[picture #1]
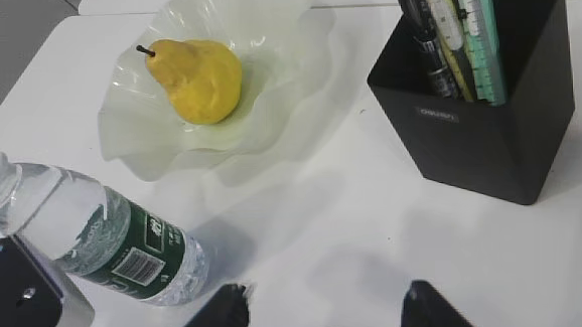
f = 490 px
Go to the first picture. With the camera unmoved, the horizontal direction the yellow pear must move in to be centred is right.
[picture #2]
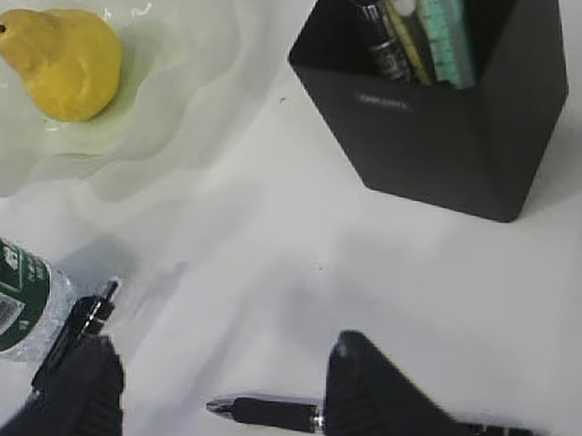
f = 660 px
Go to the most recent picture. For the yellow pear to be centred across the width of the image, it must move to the right.
